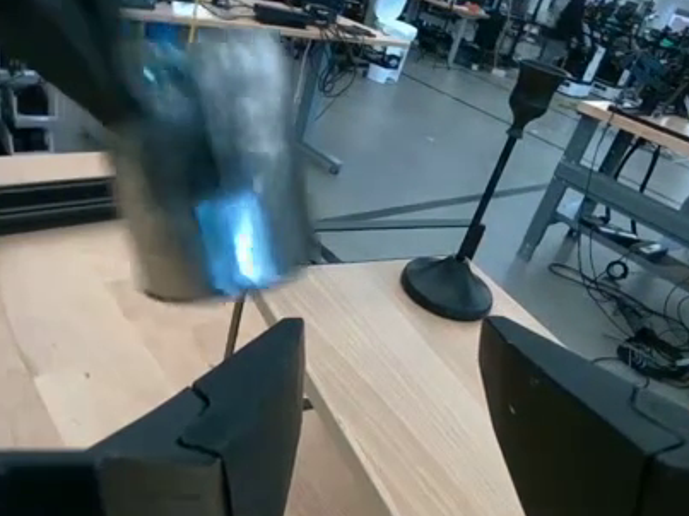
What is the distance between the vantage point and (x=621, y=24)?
442.5 cm

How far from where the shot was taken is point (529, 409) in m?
0.09

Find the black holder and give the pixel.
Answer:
[491,190]

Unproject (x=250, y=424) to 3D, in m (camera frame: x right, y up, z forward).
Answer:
(-0.011, -0.020, 0.067)

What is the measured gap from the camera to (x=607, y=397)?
72 mm

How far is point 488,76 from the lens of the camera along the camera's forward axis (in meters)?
5.84

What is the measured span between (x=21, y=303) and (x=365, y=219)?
229.5 centimetres

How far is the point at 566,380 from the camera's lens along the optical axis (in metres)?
0.08

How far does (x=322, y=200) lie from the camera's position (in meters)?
2.79

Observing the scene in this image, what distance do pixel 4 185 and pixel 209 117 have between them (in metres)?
0.53

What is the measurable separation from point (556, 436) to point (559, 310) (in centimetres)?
256.3

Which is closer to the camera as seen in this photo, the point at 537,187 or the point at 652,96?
the point at 652,96

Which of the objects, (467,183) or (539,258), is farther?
(467,183)

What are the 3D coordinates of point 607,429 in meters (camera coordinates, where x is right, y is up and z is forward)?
(0.031, -0.020, 0.065)

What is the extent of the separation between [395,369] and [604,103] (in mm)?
2452

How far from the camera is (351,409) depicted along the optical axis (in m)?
0.28

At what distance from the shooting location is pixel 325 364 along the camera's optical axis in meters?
0.30

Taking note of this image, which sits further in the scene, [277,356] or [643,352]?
[643,352]
